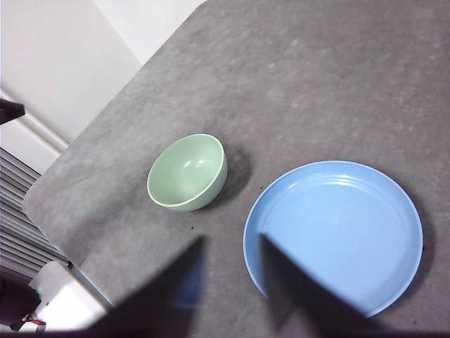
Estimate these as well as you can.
Give me the depth of the bowl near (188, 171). (Unit: mm) Leave out the unit. 552
What's the approach-axis offset to the plate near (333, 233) from the fingertips? (Unit: mm) Leave out the unit. 223
In which direction and by how much should the end effector translate sideways to align with the plate? (Unit: mm) 123 right
Which side would I find the bowl on relative to my fingers, left or right? left
